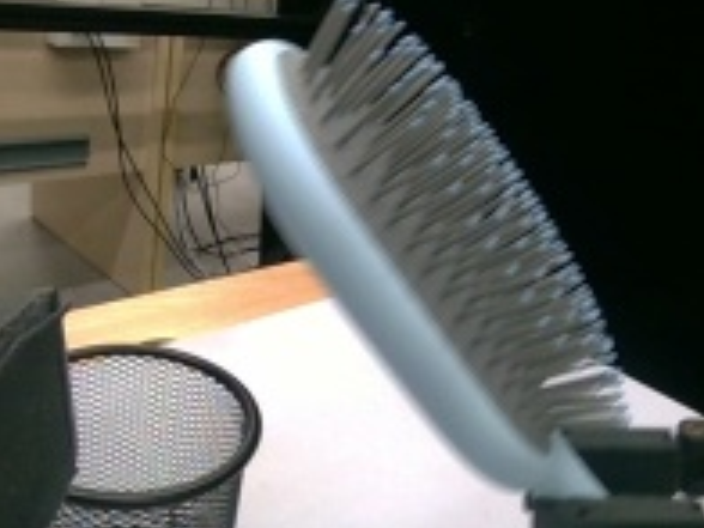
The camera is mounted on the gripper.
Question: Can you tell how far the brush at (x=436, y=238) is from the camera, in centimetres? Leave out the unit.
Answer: 15.4

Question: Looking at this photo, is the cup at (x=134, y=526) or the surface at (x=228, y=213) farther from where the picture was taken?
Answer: surface at (x=228, y=213)

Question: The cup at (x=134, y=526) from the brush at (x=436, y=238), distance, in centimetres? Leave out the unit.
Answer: 14.4

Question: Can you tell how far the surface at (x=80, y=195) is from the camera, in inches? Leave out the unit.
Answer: 75.2

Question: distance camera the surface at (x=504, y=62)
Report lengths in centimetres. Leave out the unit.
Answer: 146.4

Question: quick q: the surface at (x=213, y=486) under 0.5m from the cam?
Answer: Yes.

